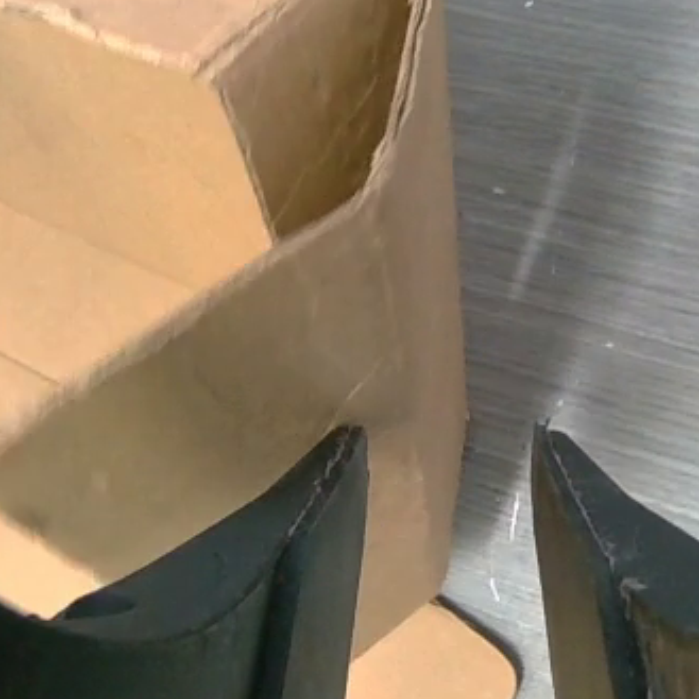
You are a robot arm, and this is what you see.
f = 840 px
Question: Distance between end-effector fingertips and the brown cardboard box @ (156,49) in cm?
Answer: 8.2 cm

